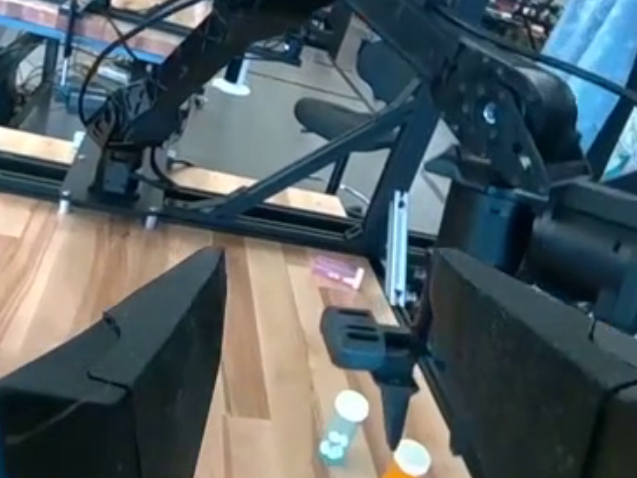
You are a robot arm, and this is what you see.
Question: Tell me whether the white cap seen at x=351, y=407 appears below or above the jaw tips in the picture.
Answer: below

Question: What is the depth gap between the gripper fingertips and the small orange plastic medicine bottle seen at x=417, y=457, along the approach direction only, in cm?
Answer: 26

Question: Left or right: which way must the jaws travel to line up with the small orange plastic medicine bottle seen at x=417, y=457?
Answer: right

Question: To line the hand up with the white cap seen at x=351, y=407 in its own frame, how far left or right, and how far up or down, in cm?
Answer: right 4, down 27

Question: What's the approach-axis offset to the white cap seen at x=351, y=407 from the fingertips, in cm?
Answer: 27

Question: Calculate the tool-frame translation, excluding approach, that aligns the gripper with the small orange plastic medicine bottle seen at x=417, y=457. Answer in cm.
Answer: right 10, down 32

